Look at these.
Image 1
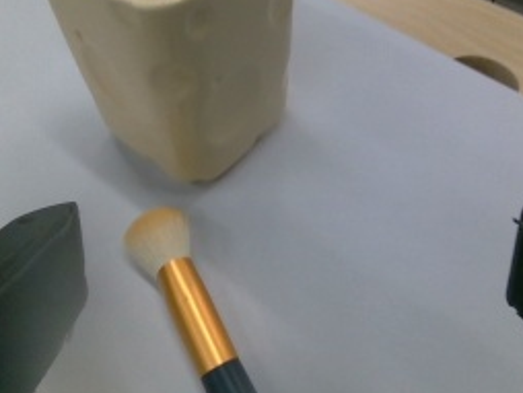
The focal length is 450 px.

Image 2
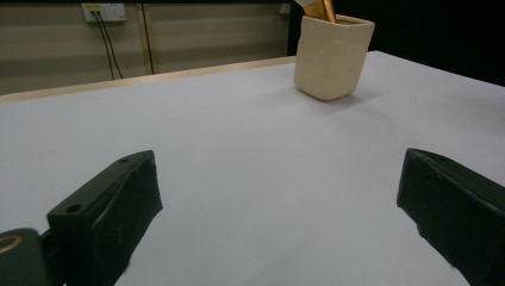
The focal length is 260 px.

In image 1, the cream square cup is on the left.
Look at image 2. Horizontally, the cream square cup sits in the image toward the right.
